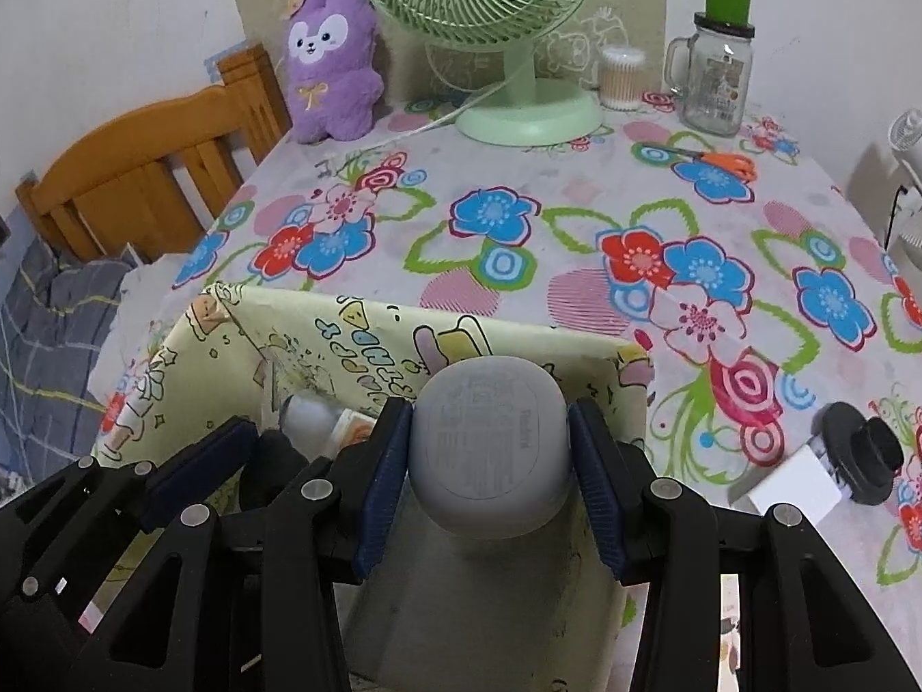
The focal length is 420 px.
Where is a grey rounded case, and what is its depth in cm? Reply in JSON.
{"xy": [491, 450], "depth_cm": 10.1}
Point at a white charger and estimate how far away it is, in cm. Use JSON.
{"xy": [795, 484], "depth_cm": 14.8}
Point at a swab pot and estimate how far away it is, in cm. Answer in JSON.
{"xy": [621, 78], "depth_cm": 44.0}
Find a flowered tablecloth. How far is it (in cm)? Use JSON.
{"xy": [563, 218], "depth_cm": 32.9}
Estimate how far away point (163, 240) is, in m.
0.696
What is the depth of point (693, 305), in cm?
25.7
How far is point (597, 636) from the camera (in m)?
0.078
